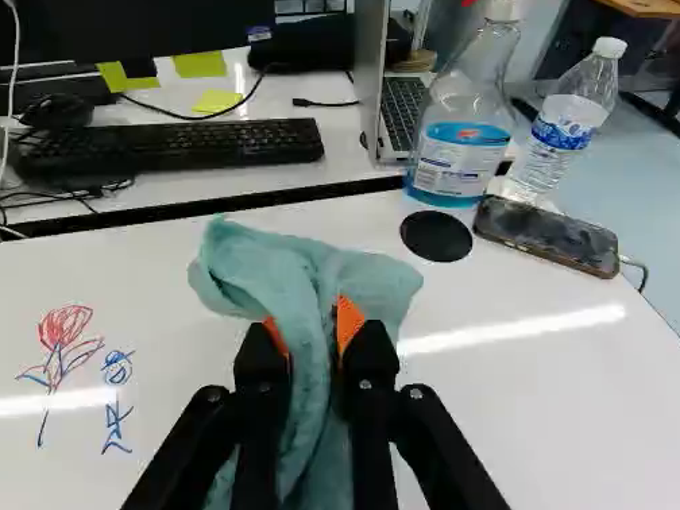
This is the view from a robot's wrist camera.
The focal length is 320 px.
To tow the spray bottle seen at (462, 123) toward the nearer side edge of the picture, do you pull it left?
Options: no | yes
Answer: no
Turn this picture upside down. Is the black disc seen at (436, 236) then on the right or left of the phone seen at (547, 236)?
Options: right | left
Answer: right
